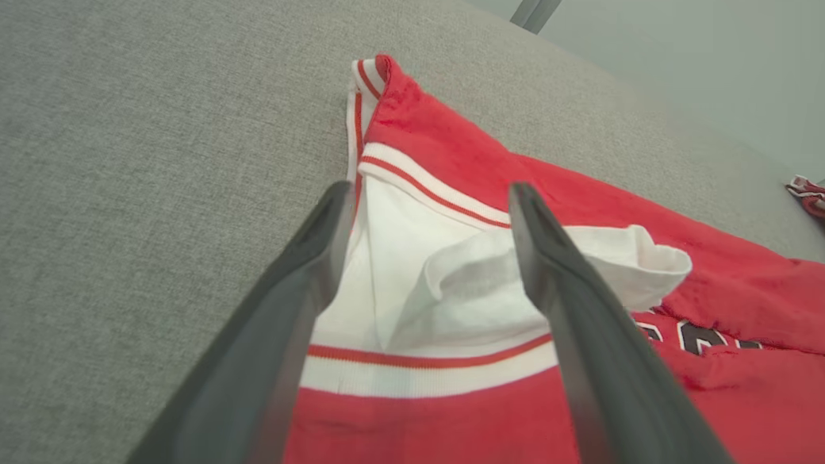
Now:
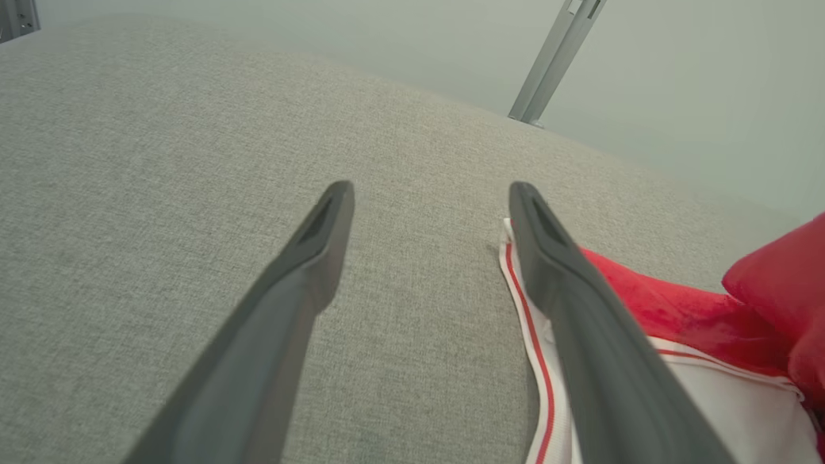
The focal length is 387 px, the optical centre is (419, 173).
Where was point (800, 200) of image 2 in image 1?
[773, 143]
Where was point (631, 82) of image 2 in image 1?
[639, 3]
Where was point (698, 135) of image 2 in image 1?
[694, 68]
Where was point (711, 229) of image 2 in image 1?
[705, 159]
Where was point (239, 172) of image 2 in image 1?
[221, 46]
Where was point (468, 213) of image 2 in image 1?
[476, 118]
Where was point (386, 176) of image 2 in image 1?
hidden
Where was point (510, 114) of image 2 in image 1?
[509, 26]
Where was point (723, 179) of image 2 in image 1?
[707, 116]
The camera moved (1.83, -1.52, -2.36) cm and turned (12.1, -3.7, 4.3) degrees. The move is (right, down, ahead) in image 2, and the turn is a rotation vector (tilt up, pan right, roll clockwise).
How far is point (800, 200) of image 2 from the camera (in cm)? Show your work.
Match in image 1: (773, 143)
Lens distortion: too large to triangulate
Estimated depth ≈ 92.6 cm
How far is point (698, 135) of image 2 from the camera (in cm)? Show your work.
Match in image 1: (694, 68)
Lens distortion: small
Corrected for the turn = (694, 68) rotated by (-12.1, 3.7, -4.3) degrees = (715, 128)
Shift in x = 715 − 698 = 17 px
Pixels from centre = 715 − 419 = 296 px
Depth = (focal length × move right − pixels from centre × move ahead) / shift = (387 × 1.83 − 296 × (-2.36)) / 17 = (708.21 − (-698.56)) / 17 = 1406.77 / 17 = 82.8 cm
